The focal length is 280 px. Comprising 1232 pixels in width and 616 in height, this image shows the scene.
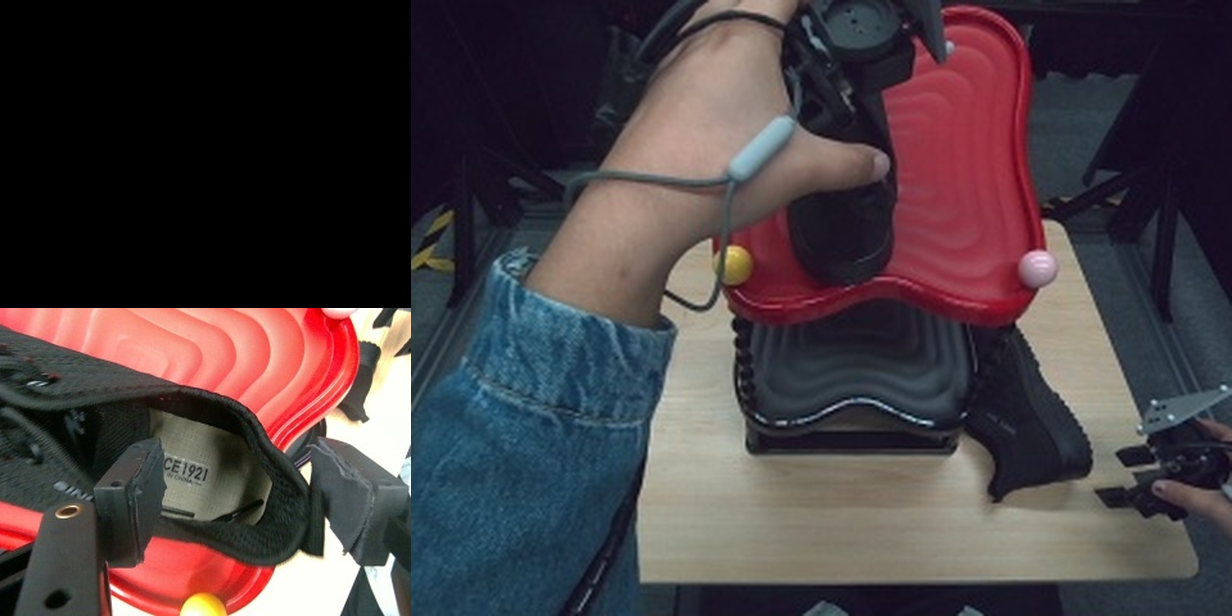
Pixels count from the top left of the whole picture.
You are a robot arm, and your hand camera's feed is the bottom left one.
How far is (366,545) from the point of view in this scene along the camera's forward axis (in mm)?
77

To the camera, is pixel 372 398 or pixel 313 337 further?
pixel 372 398

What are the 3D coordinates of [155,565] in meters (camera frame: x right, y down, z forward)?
(-0.037, 0.076, 0.207)

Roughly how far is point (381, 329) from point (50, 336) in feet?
1.83

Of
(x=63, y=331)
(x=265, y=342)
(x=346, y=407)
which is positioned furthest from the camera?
(x=346, y=407)

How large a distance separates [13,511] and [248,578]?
0.17 meters

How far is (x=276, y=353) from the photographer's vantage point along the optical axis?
0.22m

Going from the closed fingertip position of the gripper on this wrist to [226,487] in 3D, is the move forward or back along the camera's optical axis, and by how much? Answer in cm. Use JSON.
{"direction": "forward", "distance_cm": 7.1}

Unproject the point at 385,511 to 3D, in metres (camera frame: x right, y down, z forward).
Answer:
(0.048, 0.013, 0.072)

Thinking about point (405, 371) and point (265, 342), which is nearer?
point (265, 342)

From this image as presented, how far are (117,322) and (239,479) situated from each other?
0.451 ft

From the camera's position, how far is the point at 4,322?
0.629ft

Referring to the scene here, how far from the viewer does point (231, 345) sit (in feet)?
0.69

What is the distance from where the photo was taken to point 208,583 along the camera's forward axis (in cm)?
21.5

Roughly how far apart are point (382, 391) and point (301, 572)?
357 millimetres

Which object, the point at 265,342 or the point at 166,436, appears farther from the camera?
the point at 265,342

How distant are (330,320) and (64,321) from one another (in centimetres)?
20.1

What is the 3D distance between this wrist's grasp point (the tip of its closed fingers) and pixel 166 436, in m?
0.07

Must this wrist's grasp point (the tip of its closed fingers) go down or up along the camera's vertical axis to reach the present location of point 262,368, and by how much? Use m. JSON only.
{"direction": "up", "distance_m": 0.069}

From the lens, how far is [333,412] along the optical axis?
0.51m

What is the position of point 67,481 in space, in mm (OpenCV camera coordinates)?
(-76, 11, 157)

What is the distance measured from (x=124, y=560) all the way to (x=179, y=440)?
100 mm

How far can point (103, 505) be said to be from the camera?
0.252 feet

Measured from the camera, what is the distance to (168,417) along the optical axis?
0.557 ft

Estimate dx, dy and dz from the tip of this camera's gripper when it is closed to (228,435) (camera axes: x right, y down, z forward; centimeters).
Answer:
(0.4, -1.2, 6.5)

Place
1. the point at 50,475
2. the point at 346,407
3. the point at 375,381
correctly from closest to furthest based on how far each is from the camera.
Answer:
the point at 50,475 → the point at 346,407 → the point at 375,381

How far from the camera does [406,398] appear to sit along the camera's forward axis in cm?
47.2
